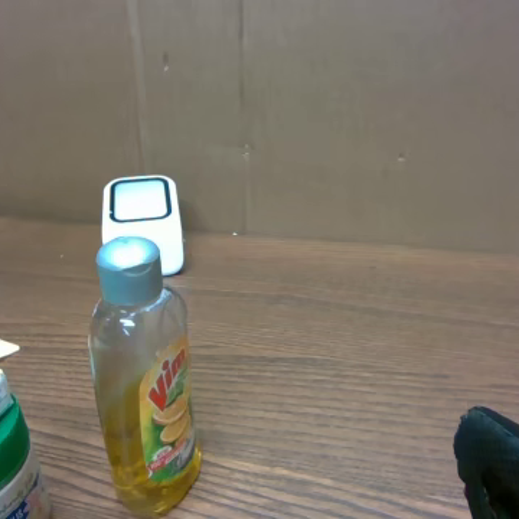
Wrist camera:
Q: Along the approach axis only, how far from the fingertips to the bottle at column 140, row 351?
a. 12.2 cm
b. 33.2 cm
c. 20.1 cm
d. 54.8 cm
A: a.
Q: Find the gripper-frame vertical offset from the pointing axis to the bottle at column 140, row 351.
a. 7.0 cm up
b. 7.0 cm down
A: b.
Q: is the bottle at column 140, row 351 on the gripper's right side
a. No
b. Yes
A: a.
